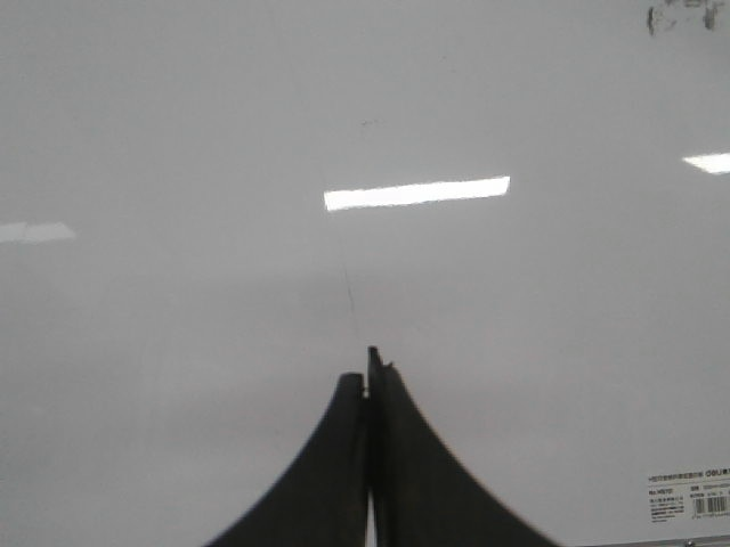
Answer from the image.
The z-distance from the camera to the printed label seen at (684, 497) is 319 mm.
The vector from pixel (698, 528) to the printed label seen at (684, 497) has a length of 20 mm.
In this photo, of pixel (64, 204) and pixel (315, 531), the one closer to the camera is pixel (315, 531).
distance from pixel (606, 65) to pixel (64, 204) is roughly 309 mm
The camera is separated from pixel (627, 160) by 309 mm.
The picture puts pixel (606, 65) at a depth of 307 mm.
